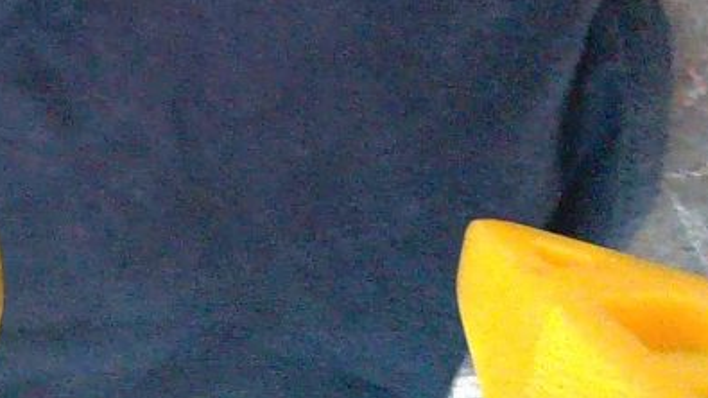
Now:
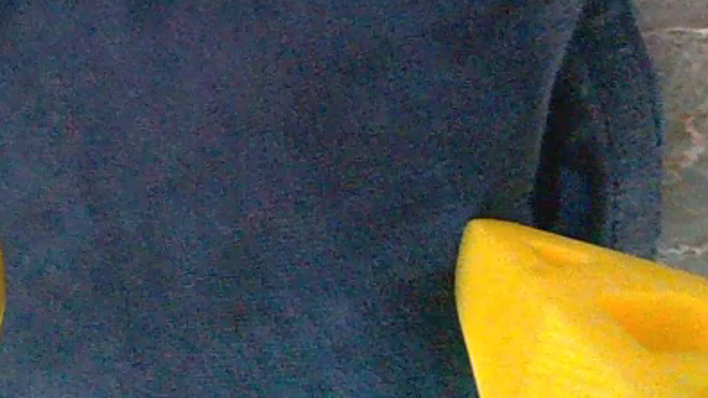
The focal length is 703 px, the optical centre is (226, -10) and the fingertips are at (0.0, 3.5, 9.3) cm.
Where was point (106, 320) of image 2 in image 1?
[185, 234]
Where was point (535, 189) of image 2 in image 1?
[561, 124]
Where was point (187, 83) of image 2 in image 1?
[271, 30]
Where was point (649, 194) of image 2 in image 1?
[659, 127]
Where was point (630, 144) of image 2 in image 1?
[644, 82]
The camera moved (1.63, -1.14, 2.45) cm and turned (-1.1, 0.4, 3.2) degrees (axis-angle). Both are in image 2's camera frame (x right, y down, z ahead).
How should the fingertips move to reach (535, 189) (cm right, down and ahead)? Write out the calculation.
Same point in image 1: (561, 124)
Lens distortion: small
Corrected for the turn = (561, 124) rotated by (1.1, -0.4, -3.2) degrees = (560, 91)
Shift in y = 91 - 189 = -98 px
Pixels from centre = 91 - (-10) = 101 px
Depth = (focal length × move down - pixels from centre × move ahead) / shift = (703 × (-1.14) - 101 × 2.45) / (-98) = (-801.42 - 247.45) / (-98) = -1048.87 / (-98) = 10.7 cm
Right of the camera = (x - centre x) × depth / focal length = (535 - 226) × 10.7 / 703 = 4.7 cm
Down from the camera = (y - centre y) × depth / focal length = (189 - (-10)) × 10.7 / 703 = 3.0 cm
Offset = (right, down, depth) - fingertips = (4.7, 3.0, 10.7) - (0.0, 3.5, 9.3) = (4.7, -0.5, 1.4) cm
Between the fingers? maybe
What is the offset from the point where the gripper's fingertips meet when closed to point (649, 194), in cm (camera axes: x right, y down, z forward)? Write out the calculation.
Same point in image 1: (659, 127)
Lens distortion: small
Corrected for the turn = (659, 127) rotated by (1.1, -0.4, -3.2) degrees = (657, 88)
Shift in y = 88 - 194 = -106 px
Pixels from centre = 88 - (-10) = 98 px
Depth = (focal length × move down - pixels from centre × move ahead) / shift = (703 × (-1.14) - 98 × 2.45) / (-106) = (-801.42 - 240.1) / (-106) = -1041.52 / (-106) = 9.8 cm
Right of the camera = (x - centre x) × depth / focal length = (649 - 226) × 9.8 / 703 = 5.9 cm
Down from the camera = (y - centre y) × depth / focal length = (194 - (-10)) × 9.8 / 703 = 2.8 cm
Offset = (right, down, depth) - fingertips = (5.9, 2.8, 9.8) - (0.0, 3.5, 9.3) = (5.9, -0.7, 0.5) cm
Between the fingers? no
